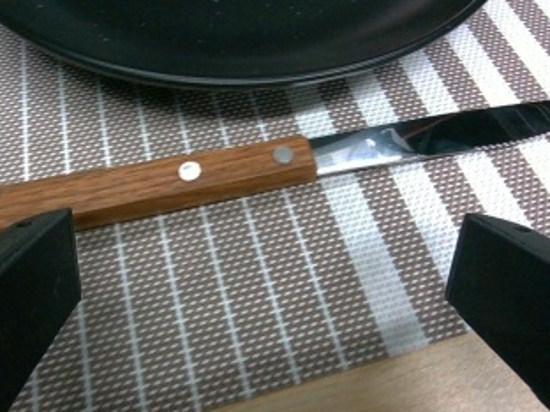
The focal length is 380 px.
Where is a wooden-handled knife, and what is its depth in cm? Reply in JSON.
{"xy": [127, 192], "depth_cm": 10.5}
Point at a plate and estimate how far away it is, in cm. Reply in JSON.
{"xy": [194, 43], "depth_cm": 12.6}
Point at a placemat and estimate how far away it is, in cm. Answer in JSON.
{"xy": [261, 291], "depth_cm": 10.5}
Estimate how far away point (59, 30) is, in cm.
11.8
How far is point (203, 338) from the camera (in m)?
0.100
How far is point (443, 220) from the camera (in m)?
0.114
